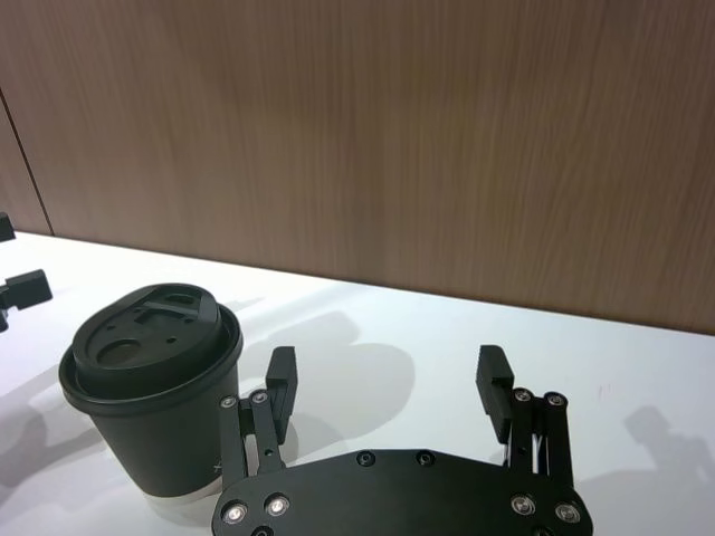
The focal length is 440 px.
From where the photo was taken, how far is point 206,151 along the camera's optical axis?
45.6 cm

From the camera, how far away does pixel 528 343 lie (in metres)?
0.38

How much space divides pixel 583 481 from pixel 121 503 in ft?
0.91

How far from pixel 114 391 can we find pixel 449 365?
0.799ft

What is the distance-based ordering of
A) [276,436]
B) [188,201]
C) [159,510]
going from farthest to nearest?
[188,201], [159,510], [276,436]

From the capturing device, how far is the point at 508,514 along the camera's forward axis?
3.99 inches

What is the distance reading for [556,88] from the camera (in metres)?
0.33

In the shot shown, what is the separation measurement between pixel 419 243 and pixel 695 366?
24.7cm

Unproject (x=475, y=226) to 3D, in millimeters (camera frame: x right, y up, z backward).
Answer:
(105, 38, -401)

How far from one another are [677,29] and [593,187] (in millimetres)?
114

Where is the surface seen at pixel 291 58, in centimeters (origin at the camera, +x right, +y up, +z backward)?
(-6.0, 18.3, -38.1)

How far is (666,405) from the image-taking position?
0.31 metres

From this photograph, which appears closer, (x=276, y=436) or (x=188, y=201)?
(x=276, y=436)

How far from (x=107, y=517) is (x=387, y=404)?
0.18 m

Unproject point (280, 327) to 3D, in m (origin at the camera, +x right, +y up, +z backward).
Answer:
(-0.073, -0.055, -0.405)

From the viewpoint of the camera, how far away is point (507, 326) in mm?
397

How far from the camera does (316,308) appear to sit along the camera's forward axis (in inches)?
16.97

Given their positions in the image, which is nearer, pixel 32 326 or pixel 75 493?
pixel 75 493

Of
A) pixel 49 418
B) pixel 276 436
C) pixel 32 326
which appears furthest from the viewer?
pixel 32 326

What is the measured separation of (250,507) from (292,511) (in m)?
0.01

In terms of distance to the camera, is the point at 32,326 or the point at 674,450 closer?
the point at 674,450

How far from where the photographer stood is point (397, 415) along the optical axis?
1.025 ft

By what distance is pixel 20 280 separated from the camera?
0.807 feet
